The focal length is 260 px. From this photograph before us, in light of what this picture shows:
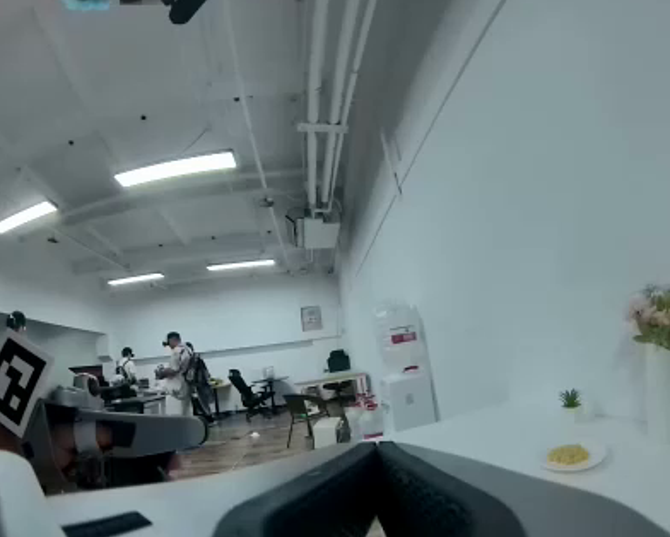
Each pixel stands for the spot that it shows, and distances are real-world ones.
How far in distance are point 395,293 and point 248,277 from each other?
4.271 meters

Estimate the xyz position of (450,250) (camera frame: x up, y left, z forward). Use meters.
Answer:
(0.104, -0.574, 1.221)

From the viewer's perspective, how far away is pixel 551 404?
568mm

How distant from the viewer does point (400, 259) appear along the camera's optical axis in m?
1.964

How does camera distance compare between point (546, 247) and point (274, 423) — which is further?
point (274, 423)

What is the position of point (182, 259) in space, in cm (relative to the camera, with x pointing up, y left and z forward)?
(25.5, 302.4, 493.7)

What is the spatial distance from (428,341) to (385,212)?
122.5cm

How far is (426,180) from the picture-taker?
4.736 feet

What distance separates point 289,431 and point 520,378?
3.412m

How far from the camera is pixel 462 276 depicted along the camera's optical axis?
1120 millimetres

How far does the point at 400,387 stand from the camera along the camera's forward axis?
4.837 feet

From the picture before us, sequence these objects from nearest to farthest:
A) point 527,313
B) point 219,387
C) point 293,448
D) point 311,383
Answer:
point 527,313, point 293,448, point 311,383, point 219,387

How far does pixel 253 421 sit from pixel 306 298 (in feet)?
8.920

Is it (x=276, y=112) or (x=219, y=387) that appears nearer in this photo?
(x=276, y=112)

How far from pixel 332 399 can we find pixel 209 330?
299.2 centimetres

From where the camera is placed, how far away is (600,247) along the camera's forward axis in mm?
450

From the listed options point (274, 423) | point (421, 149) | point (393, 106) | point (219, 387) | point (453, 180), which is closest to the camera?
point (453, 180)

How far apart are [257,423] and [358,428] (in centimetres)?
282.2

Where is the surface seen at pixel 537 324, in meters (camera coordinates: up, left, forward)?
(-0.162, -0.655, 0.665)

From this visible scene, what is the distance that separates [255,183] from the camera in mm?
3644

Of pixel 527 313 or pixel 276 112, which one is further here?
pixel 276 112

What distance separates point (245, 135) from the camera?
2.964 m

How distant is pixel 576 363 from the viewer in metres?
0.499
